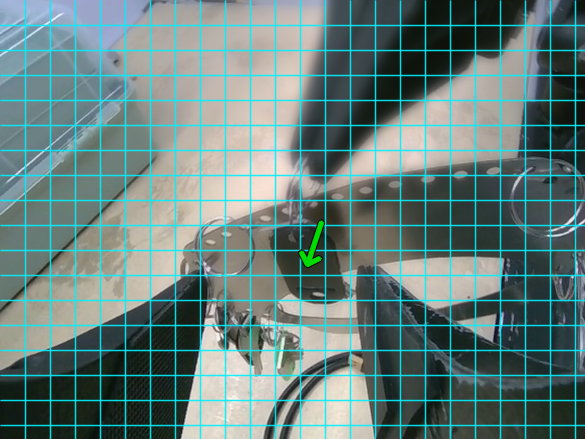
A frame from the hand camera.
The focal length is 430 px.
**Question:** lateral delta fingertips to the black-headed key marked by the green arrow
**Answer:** Right by 0.3 inches.

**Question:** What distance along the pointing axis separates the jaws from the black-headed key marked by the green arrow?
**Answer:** 0.2 inches.

